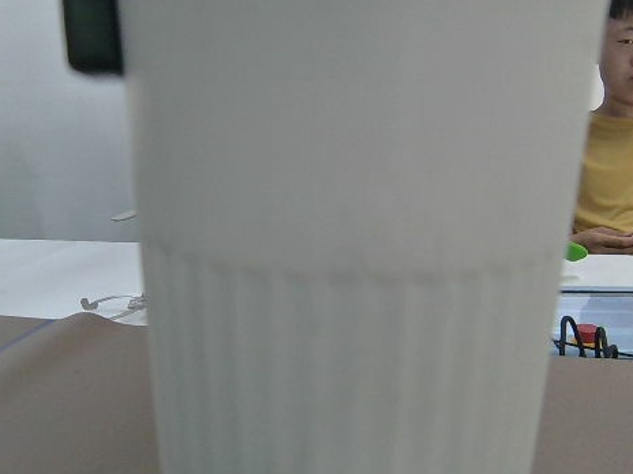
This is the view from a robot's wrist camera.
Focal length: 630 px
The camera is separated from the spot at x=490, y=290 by 0.152 metres.
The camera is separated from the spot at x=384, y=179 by 0.138 metres.
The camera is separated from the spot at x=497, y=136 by 0.143 metres.
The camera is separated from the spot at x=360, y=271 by 0.142 metres.
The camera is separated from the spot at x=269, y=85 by 0.135 metres.
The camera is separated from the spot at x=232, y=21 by 0.134 metres.
